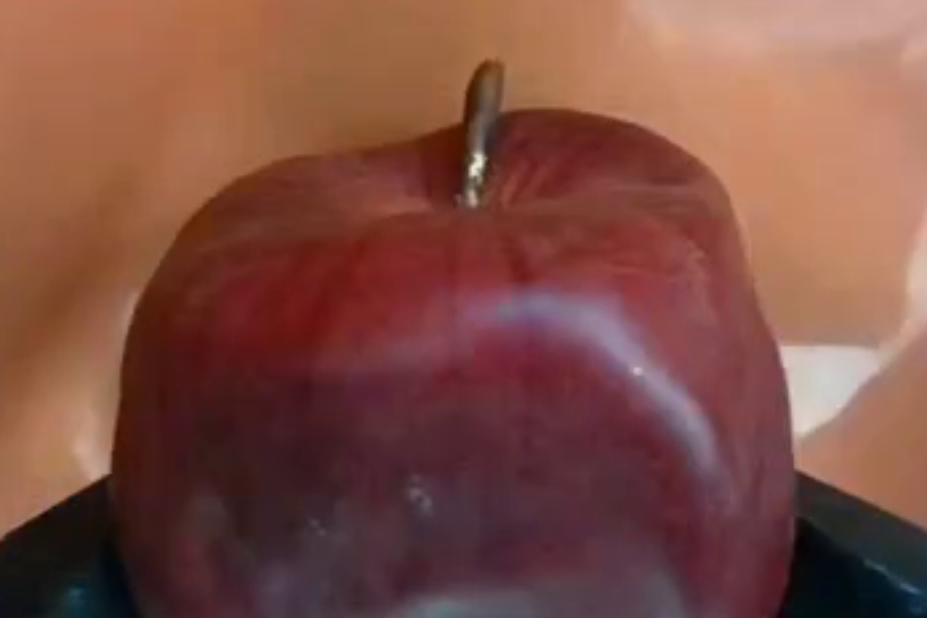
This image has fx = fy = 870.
- the red apple at pixel (456,446) vertical misalignment, end effector frame: 0.026 m up
